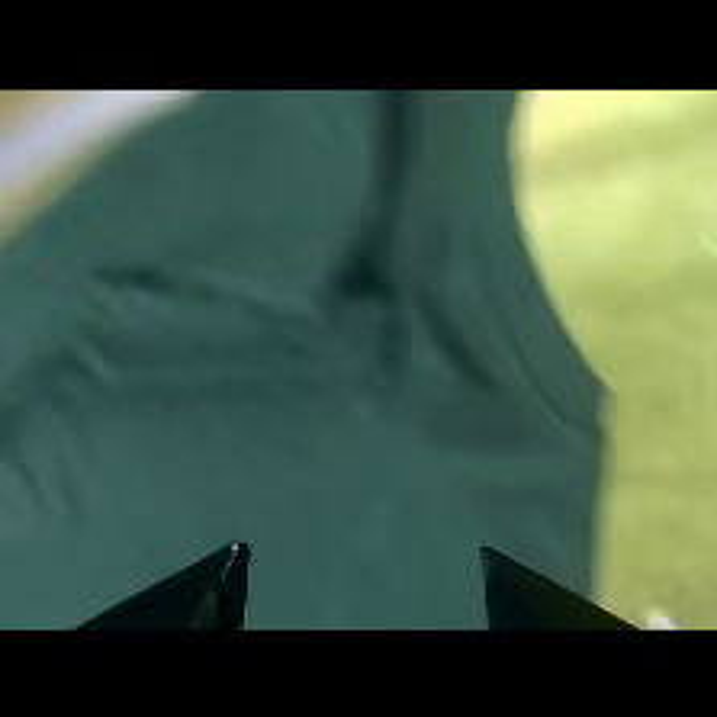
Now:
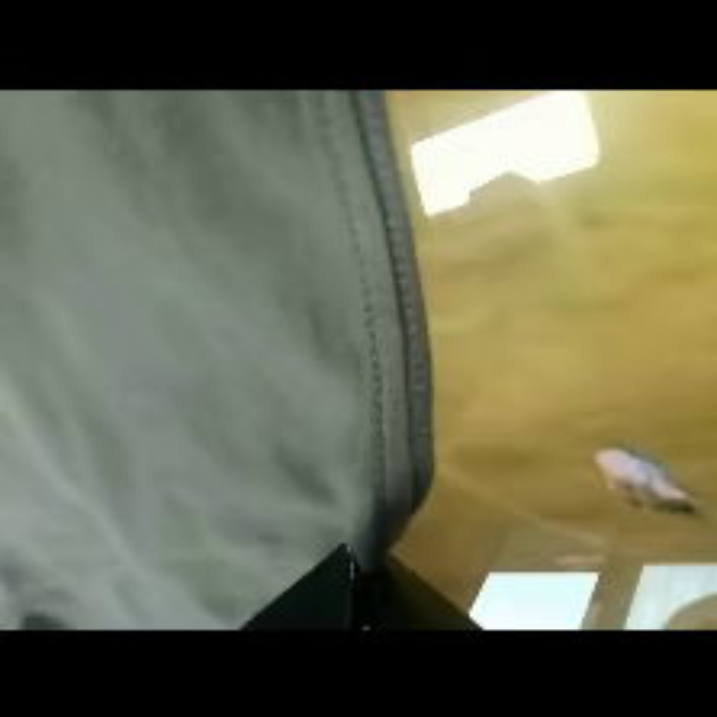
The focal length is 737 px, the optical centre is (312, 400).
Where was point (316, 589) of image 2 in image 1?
on the gripper
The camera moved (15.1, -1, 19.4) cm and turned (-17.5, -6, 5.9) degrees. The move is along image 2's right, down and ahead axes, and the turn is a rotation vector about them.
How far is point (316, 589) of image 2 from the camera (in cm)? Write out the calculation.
Match in image 1: it moves with the camera, so can't triangulate
Estimated depth ≈ 15.6 cm
